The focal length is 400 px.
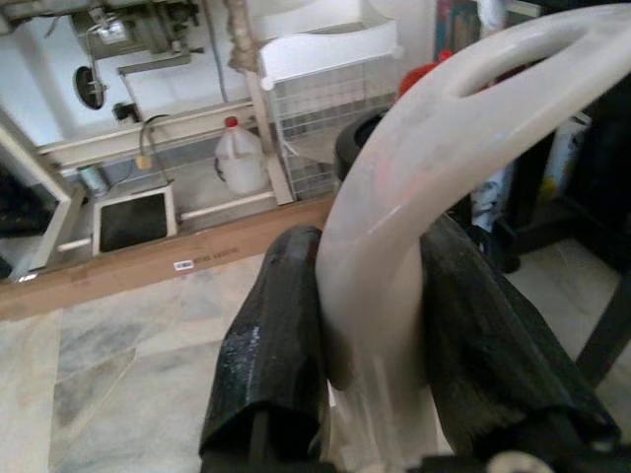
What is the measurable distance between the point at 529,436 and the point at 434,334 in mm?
22

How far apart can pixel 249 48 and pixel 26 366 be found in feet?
3.120

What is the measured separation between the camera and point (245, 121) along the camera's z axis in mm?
1275

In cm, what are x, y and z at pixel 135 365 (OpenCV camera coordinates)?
(-40.2, 30.6, 86.8)

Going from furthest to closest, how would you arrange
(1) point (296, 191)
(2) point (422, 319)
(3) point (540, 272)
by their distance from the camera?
(1) point (296, 191) → (3) point (540, 272) → (2) point (422, 319)

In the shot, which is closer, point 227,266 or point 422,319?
point 422,319

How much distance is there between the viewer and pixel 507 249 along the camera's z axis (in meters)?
0.908

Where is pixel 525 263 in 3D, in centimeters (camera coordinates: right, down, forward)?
(50.7, 8.7, 94.8)

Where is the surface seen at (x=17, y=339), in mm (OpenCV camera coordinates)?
(-732, 275, 957)

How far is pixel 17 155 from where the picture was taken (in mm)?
1116

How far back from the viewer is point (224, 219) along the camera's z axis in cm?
114.4

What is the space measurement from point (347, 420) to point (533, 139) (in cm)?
6.2

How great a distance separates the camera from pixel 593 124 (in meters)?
0.873

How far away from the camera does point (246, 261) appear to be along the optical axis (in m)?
1.048

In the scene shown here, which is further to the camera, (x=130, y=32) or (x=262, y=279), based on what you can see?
(x=130, y=32)

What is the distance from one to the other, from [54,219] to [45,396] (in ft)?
1.885

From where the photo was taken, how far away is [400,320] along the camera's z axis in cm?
6.7

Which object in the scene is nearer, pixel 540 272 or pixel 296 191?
pixel 540 272

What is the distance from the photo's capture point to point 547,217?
0.914m

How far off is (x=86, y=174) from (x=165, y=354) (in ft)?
2.541

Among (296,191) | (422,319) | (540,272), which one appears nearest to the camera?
(422,319)

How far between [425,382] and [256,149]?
1189 mm

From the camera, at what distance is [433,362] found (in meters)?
0.069
